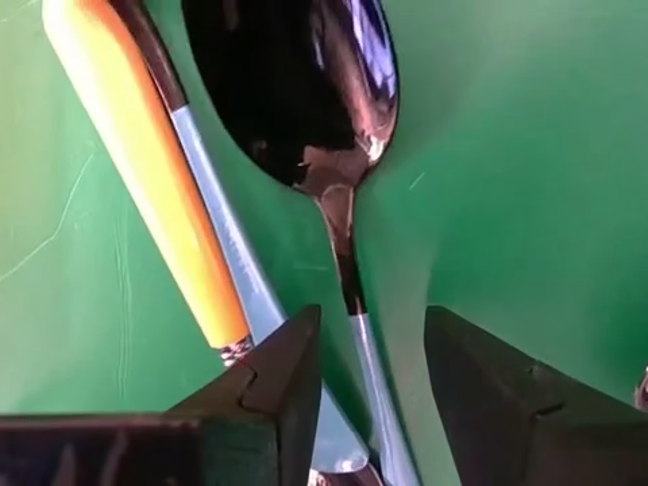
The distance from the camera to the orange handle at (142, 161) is 4.1 inches.
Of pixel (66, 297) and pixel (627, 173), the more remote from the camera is pixel (66, 297).
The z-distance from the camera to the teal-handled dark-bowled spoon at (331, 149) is 3.9 inches.
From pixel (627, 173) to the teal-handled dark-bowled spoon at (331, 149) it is 2.5 inches.
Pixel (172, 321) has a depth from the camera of 5.3 inches.
